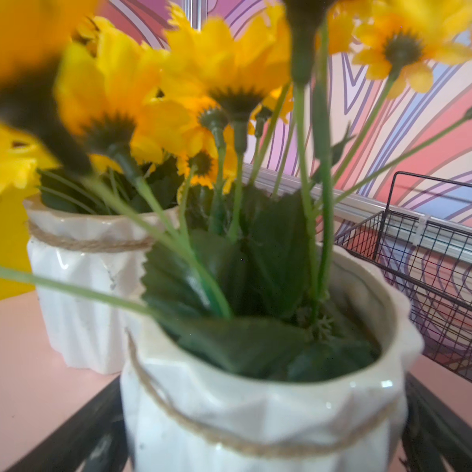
1. Estimate the distance between the fingertips and the sunflower pot at (88, 251). No need to be exact.
92 mm from the fingertips.
